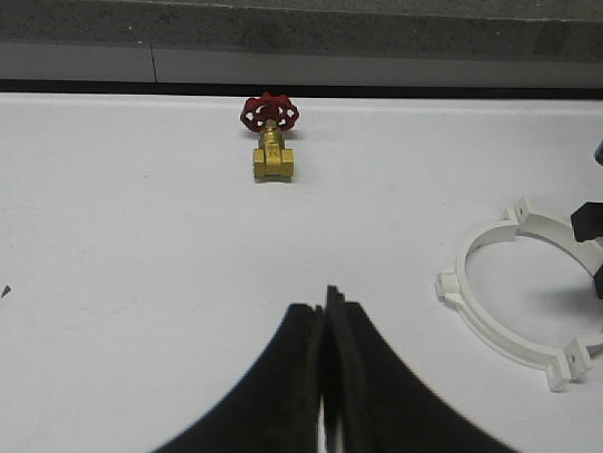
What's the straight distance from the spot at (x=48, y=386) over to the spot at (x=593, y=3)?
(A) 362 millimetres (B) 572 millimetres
B
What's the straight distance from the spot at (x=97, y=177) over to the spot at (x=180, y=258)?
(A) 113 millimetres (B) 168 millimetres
A
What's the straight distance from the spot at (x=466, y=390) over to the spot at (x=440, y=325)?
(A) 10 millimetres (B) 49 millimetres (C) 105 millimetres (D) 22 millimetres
B
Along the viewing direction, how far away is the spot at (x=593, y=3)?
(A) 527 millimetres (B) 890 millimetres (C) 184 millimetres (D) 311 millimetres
A
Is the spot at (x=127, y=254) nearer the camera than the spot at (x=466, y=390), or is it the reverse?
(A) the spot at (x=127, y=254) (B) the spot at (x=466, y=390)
B
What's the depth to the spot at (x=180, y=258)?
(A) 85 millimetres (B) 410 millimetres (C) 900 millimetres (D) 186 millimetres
B
